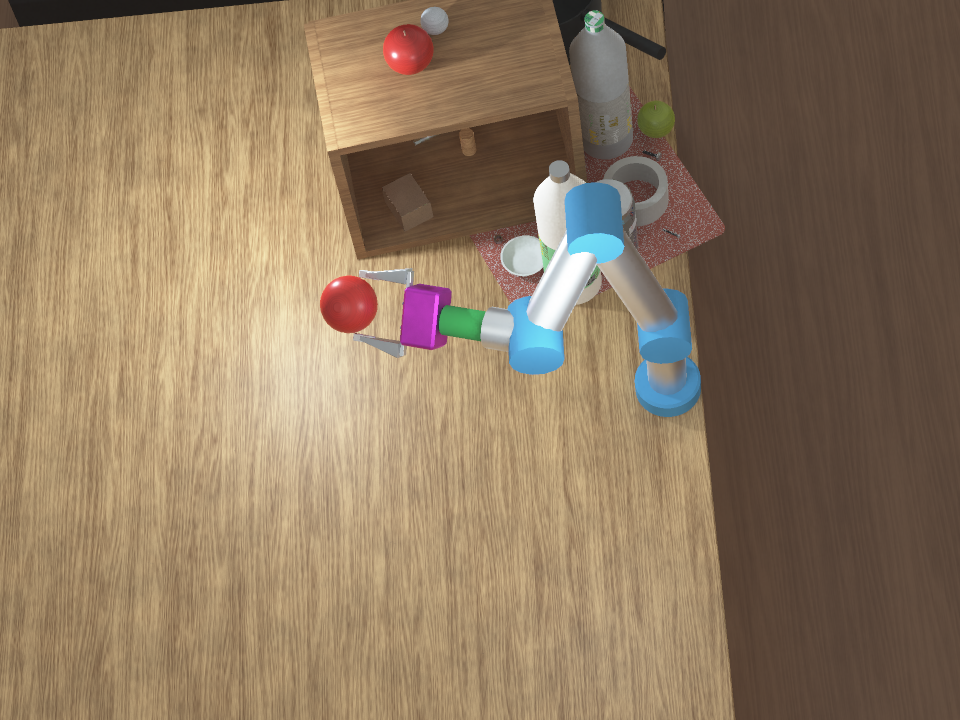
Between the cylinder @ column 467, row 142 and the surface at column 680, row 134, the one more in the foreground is the cylinder @ column 467, row 142.
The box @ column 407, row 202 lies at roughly 3.77 metres from the camera.
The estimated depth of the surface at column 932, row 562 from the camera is 4.16 metres.
